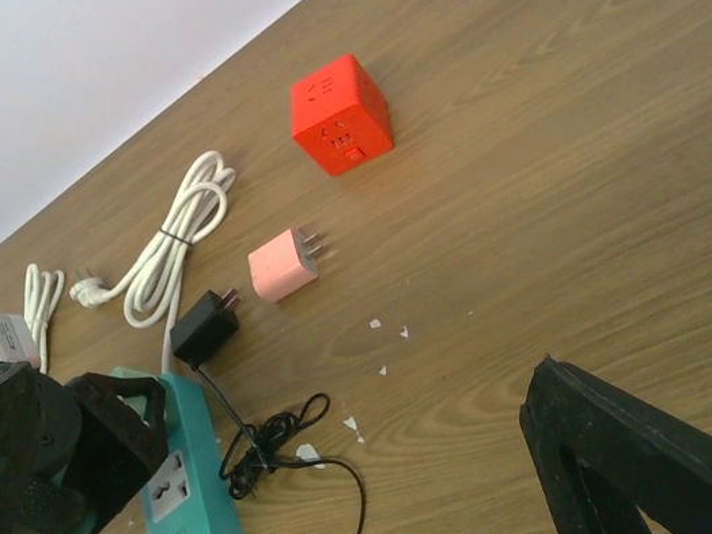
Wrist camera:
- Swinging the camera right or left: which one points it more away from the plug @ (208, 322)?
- right
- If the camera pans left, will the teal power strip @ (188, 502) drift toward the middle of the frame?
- yes
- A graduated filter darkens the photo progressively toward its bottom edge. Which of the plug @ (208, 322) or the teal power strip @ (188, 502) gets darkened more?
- the teal power strip
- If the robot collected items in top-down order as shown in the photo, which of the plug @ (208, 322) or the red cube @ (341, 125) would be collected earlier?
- the red cube
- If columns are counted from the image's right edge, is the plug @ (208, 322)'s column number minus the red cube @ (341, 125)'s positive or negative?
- positive
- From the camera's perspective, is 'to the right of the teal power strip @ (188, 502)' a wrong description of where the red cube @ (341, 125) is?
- no
